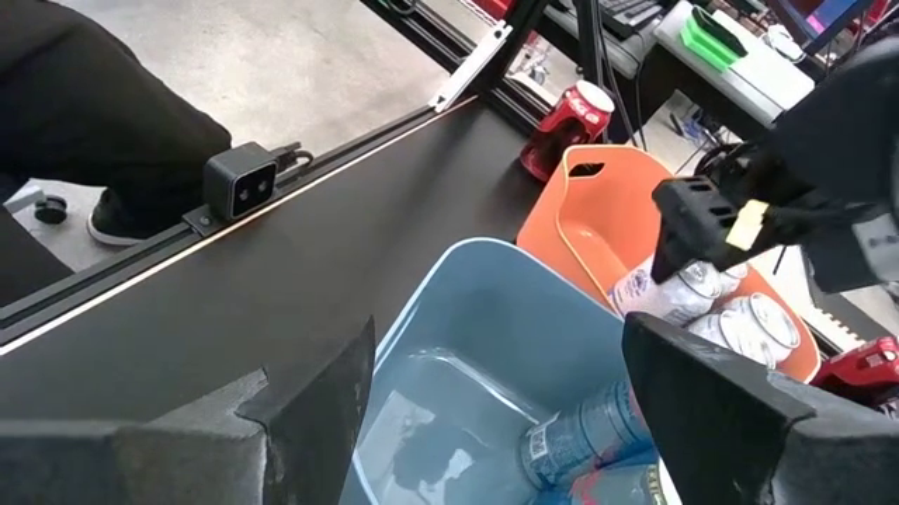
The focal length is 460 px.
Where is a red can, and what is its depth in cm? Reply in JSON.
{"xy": [572, 125], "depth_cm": 53.6}
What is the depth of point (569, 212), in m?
0.544
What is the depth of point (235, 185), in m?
0.328
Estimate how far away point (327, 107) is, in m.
1.818
